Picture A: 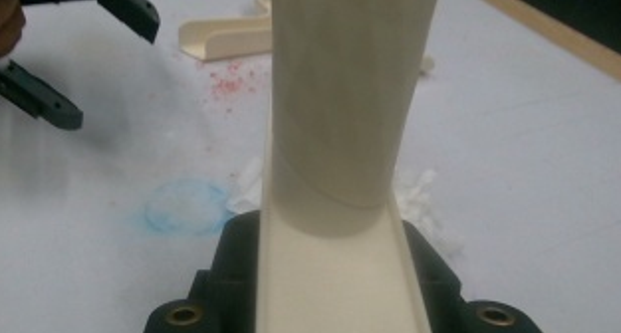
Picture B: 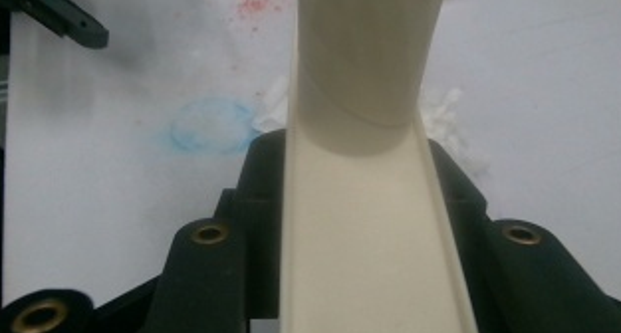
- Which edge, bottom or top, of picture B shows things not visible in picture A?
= bottom
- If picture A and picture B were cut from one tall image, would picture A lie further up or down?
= up
